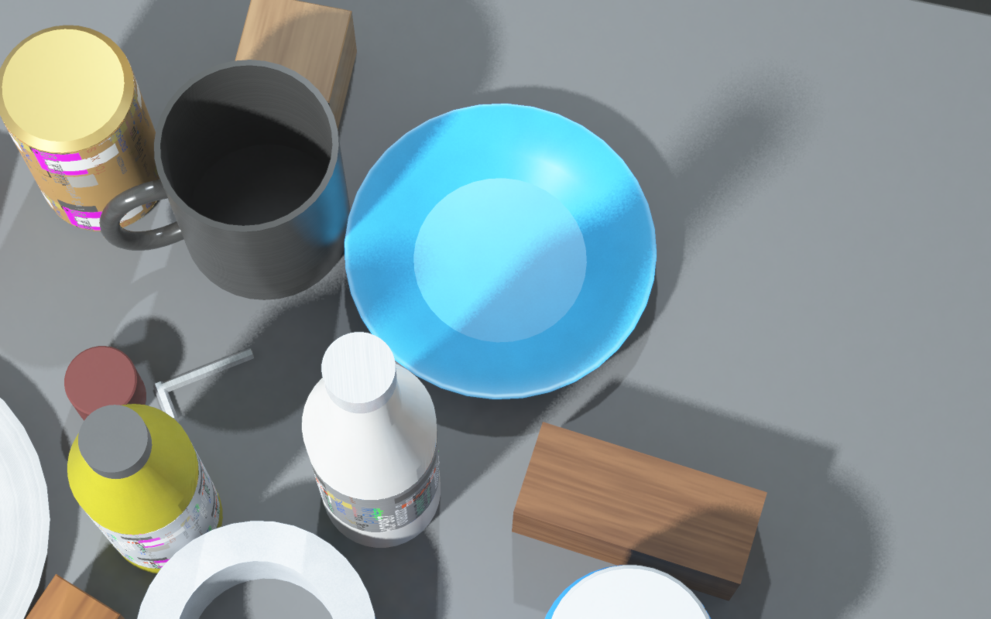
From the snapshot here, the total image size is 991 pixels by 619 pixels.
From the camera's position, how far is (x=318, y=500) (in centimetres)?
109.9

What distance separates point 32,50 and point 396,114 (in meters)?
0.210

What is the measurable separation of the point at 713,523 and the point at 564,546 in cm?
8.3

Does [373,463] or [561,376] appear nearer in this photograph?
[373,463]

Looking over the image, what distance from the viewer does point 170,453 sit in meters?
0.968

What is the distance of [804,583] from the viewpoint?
1.089 m

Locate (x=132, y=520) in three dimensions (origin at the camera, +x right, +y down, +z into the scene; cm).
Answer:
(-16.2, 9.4, 97.2)

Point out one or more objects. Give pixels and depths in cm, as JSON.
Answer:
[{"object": "block", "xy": [638, 511], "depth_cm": 104.9}, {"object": "hex key", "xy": [195, 376], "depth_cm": 111.2}]

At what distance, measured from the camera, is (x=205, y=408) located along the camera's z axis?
1113mm

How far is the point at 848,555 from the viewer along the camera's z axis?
1094mm

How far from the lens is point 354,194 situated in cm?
114.8

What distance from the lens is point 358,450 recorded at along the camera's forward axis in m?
0.936

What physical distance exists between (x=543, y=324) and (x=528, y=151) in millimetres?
94

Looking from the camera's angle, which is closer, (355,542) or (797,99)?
(355,542)

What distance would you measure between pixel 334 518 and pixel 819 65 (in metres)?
0.361

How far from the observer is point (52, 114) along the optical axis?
40.50 inches

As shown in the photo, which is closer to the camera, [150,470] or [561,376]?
[150,470]

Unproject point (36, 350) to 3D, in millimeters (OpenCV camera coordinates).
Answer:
(-237, 21, 1121)
